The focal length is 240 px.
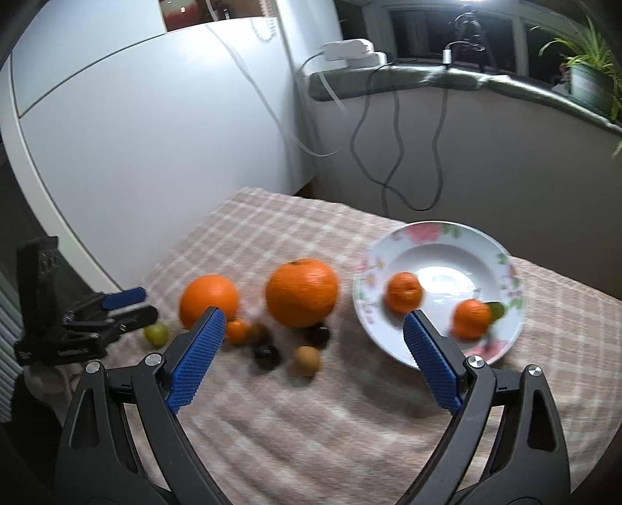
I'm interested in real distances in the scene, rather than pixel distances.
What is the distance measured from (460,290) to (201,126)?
0.512 m

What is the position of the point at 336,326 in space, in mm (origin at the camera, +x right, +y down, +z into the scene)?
(24, 82, 233)

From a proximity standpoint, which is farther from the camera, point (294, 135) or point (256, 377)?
point (294, 135)

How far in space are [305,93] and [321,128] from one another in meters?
0.113

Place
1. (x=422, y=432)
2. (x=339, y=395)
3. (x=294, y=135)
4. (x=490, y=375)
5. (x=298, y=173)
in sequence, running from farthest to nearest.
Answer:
(x=298, y=173) → (x=294, y=135) → (x=339, y=395) → (x=422, y=432) → (x=490, y=375)

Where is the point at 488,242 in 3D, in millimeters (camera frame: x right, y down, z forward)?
(200, -3, 219)

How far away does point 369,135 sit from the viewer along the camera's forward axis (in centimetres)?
52.4

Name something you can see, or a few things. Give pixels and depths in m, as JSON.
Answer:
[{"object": "flowered white plate", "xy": [490, 253], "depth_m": 0.215}]

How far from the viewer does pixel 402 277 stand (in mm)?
209

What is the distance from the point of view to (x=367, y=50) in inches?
15.87

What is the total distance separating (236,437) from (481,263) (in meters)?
0.306

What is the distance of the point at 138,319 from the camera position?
16.0 centimetres

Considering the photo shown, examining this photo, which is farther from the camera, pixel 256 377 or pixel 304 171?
pixel 304 171

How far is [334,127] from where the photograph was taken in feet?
1.905

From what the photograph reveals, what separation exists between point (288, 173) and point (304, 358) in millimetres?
548

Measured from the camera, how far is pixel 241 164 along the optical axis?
1.695 ft

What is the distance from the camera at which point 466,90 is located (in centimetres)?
32.5

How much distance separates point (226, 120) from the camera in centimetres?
44.5
